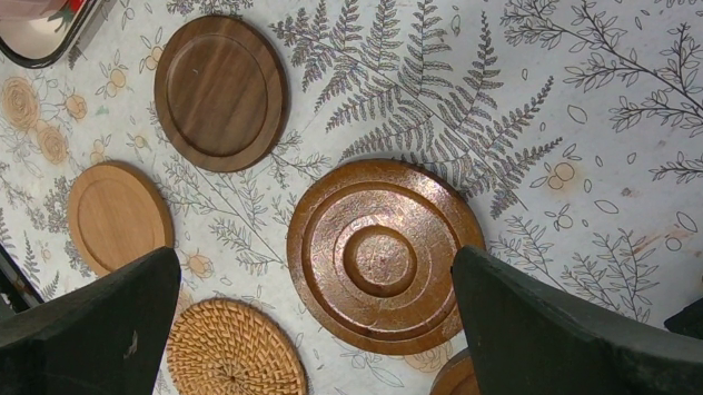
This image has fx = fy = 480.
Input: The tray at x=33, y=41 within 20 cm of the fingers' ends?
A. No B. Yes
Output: A.
